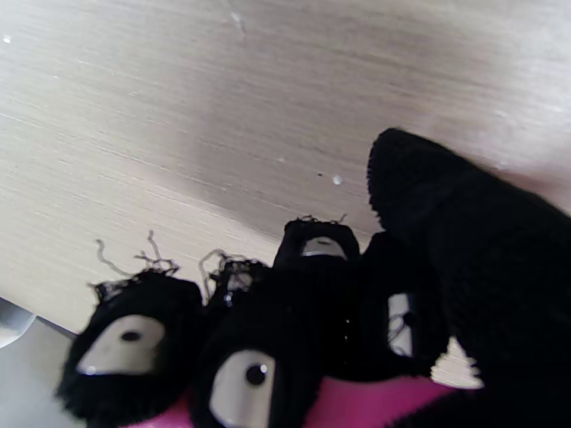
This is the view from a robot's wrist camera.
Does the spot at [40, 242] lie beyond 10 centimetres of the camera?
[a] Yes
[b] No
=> a
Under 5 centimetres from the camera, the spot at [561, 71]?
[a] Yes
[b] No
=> b
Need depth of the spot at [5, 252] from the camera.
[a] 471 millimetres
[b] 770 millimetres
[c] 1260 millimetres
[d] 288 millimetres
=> d
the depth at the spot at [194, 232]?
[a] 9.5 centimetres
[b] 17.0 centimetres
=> b
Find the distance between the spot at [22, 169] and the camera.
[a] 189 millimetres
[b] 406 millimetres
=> a
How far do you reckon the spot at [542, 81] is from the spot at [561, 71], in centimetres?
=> 0.4 centimetres
